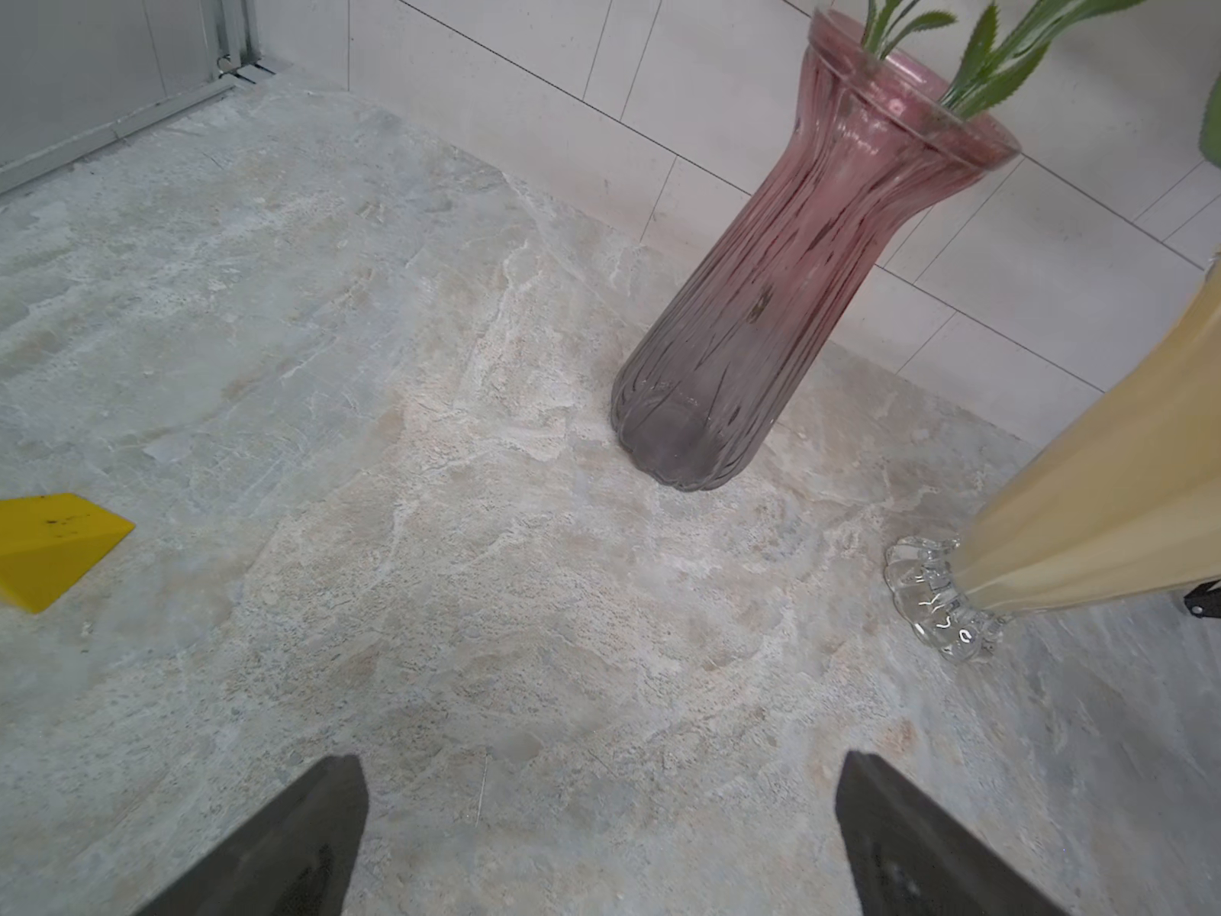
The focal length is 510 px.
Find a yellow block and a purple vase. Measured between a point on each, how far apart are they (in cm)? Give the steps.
Yellow block: at (11, 546), depth ~ 16.8 cm
Purple vase: at (779, 302), depth ~ 25.7 cm
Offset across the image ~ 30.1 cm
Depth offset = 25.7 - 16.8 = 8.9 cm
Distance = sqrt(offset across the image**2 + depth offset**2) = sqrt(30.1**2 + 8.9**2) = 31.4 cm
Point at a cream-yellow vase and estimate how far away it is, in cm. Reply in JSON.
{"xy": [1176, 475], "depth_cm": 23.0}
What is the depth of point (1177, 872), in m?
0.31
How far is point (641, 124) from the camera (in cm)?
48.0
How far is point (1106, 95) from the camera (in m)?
0.41
